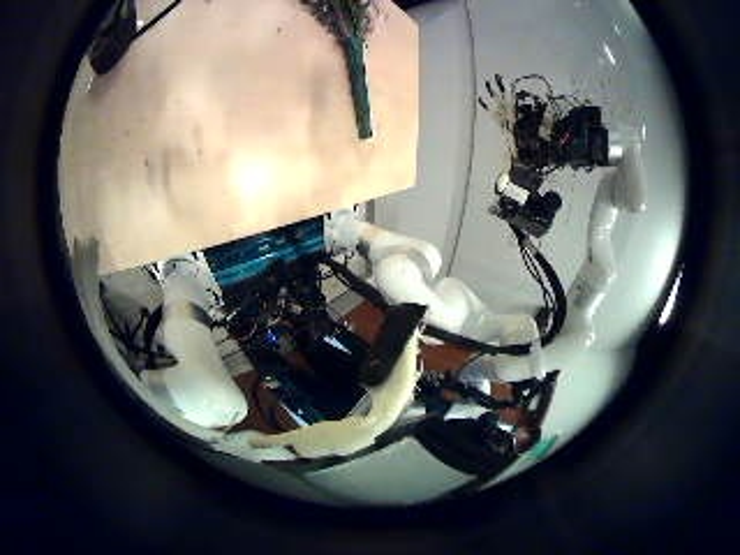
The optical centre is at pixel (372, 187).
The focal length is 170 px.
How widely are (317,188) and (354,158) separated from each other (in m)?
0.140

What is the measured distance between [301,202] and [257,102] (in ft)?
0.765

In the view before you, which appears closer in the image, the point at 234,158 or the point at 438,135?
the point at 234,158

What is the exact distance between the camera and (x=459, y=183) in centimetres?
108.0

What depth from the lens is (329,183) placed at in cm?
44.0

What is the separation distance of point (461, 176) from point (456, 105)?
0.475m

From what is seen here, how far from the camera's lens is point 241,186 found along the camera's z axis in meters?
0.283

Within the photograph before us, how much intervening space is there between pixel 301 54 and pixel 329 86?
104 millimetres

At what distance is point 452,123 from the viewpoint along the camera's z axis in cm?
105.7

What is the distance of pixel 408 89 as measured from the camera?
0.638 meters

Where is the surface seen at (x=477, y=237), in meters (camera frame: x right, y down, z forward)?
(0.688, 0.324, 1.020)

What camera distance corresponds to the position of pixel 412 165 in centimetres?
74.3

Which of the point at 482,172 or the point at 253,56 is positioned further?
the point at 482,172

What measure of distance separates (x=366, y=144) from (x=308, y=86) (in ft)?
0.762

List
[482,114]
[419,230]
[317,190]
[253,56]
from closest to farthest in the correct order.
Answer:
[253,56] → [317,190] → [482,114] → [419,230]

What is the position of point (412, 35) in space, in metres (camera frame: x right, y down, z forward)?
(0.179, -0.680, 0.612)

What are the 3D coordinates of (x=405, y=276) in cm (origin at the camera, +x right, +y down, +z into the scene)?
(5.9, 15.8, 28.9)

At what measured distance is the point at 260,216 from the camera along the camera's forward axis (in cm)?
31.8

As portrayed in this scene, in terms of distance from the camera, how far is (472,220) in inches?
40.71

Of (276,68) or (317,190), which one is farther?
(317,190)

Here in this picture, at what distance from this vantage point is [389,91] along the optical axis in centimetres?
55.6

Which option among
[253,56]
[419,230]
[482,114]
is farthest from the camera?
[419,230]

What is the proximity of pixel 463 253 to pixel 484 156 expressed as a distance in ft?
2.186
